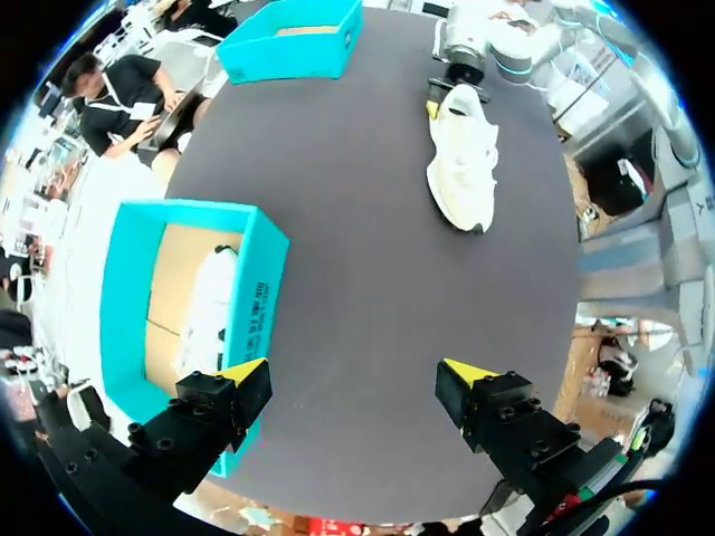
[INFO] point (460, 107) observed depth: 35.0cm
[INFO] point (202, 404) depth (from camera): 5.9cm
[INFO] point (456, 434) camera depth: 34.0cm
[INFO] distance from point (202, 404) to point (436, 401): 38.9cm
